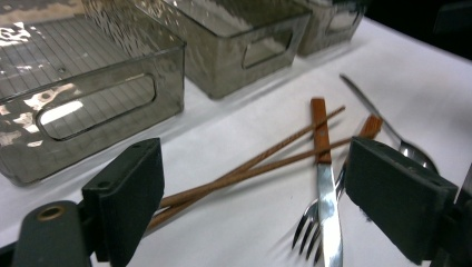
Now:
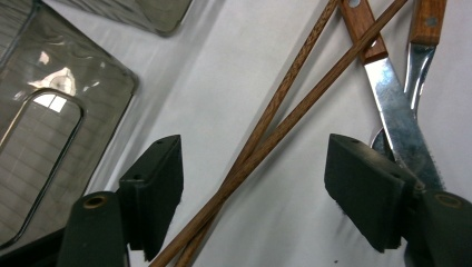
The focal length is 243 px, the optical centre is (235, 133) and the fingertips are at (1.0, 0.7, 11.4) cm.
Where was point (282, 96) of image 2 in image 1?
[267, 155]
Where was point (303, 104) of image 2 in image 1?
[278, 162]
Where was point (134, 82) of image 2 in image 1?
[179, 109]
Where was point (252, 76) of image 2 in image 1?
[252, 141]
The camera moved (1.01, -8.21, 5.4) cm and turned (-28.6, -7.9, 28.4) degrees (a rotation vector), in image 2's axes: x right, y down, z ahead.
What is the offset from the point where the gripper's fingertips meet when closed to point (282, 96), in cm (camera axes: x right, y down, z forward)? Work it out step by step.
In image 1: (267, 155)
Lens distortion: small
Corrected for the turn = (267, 155) rotated by (28.6, 7.9, -28.4) degrees = (281, 1)
Shift in y = 1 − 96 = -95 px
Pixels from centre = 1 − 133 = -132 px
Depth = (focal length × move down − pixels from centre × move ahead) / shift = (243 × (-8.21) − (-132) × 5.4) / (-95) = (-1995.03 − (-712.8)) / (-95) = -1282.23 / (-95) = 13.5 cm
Right of the camera = (x − centre x) × depth / focal length = (282 − 235) × 13.5 / 243 = 2.6 cm
Down from the camera = (y − centre y) × depth / focal length = (96 − 133) × 13.5 / 243 = -2.1 cm
Offset = (right, down, depth) − fingertips = (2.6, -2.1, 13.5) − (1.0, 0.7, 11.4) = (1.6, -2.8, 2.1) cm
Between the fingers? no
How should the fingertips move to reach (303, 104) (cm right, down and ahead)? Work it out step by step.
In image 1: (278, 162)
Lens distortion: small
Corrected for the turn = (278, 162) rotated by (28.6, 7.9, -28.4) degrees = (296, 2)
Shift in y = 2 − 104 = -102 px
Pixels from centre = 2 − 133 = -131 px
Depth = (focal length × move down − pixels from centre × move ahead) / shift = (243 × (-8.21) − (-131) × 5.4) / (-102) = (-1995.03 − (-707.4)) / (-102) = -1287.63 / (-102) = 12.6 cm
Right of the camera = (x − centre x) × depth / focal length = (303 − 235) × 12.6 / 243 = 3.5 cm
Down from the camera = (y − centre y) × depth / focal length = (104 − 133) × 12.6 / 243 = -1.5 cm
Offset = (right, down, depth) − fingertips = (3.5, -1.5, 12.6) − (1.0, 0.7, 11.4) = (2.5, -2.2, 1.2) cm
Between the fingers? no
